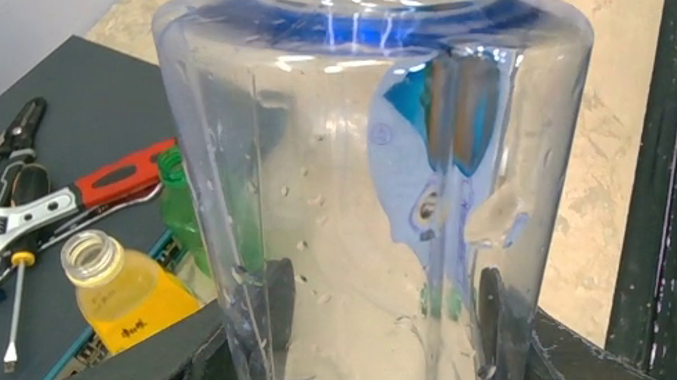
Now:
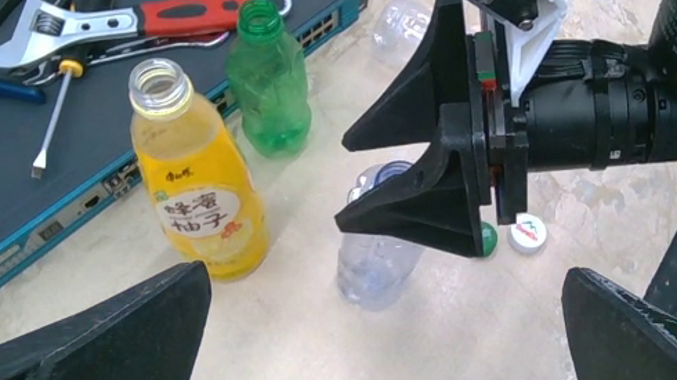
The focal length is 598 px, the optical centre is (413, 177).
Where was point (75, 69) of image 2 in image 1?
[27, 259]
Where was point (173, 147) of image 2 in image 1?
[121, 305]
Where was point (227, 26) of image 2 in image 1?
[158, 178]
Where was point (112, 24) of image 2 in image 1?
[52, 207]
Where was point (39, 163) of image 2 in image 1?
[10, 357]
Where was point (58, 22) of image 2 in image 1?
[1, 221]
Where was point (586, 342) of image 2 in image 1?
on the gripper
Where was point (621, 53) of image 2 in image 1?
moved
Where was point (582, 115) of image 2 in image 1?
moved
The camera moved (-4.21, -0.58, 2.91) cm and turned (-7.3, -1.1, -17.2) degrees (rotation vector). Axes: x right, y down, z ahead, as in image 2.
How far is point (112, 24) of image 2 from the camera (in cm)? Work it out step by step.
Same point in image 1: (52, 207)
Lens distortion: small
Corrected for the turn = (52, 207) rotated by (7.3, 1.1, 17.2) degrees = (81, 25)
Parallax in x = 81 − 112 = -31 px
Pixels from centre = 81 − 413 = -332 px
Depth = (focal length × move right − pixels from centre × move ahead) / parallax = (598 × (-4.21) − (-332) × 2.91) / (-31) = (-2517.58 − (-966.12)) / (-31) = -1551.46 / (-31) = 50.0 cm
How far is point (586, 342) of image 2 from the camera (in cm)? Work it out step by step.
Same point in image 1: it moves with the camera, so can't triangulate
Depth by eye ≈ 12.9 cm
